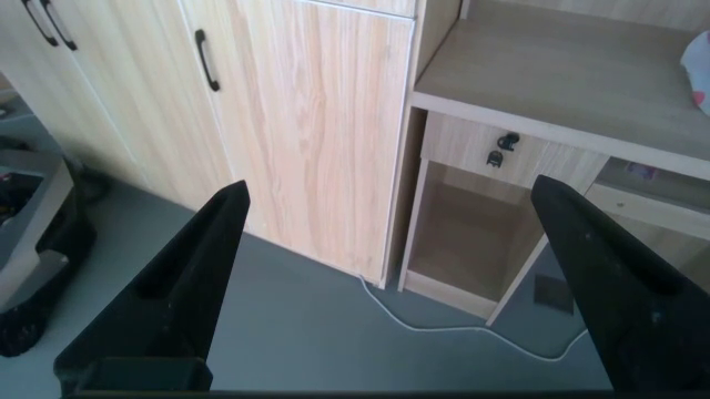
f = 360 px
<question>Estimate the camera's range to the grey floor at pixel (322, 331).</question>
<answer>~101.5 centimetres.</answer>
<question>How much distance separates the camera from the black handle at pixel (204, 58)?</question>
<answer>~71.8 centimetres.</answer>
<question>Give me the depth of the wooden cabinet door at pixel (322, 122).</question>
<answer>~71.1 centimetres.</answer>
<question>Compute the depth of pixel (409, 293) in camera coordinates.</question>
<answer>~109.2 centimetres.</answer>
<question>Report the depth value at pixel (354, 63).</question>
<answer>~60.1 centimetres.</answer>
<question>Between pixel (550, 83) and pixel (89, 105), which is nearer the lens?</question>
<answer>Pixel (550, 83).</answer>
<question>Would you say pixel (518, 57) or pixel (671, 241) is farther from the camera?</question>
<answer>Pixel (671, 241).</answer>
<question>What distance separates pixel (173, 171) from the camera?</question>
<answer>~106.6 centimetres.</answer>
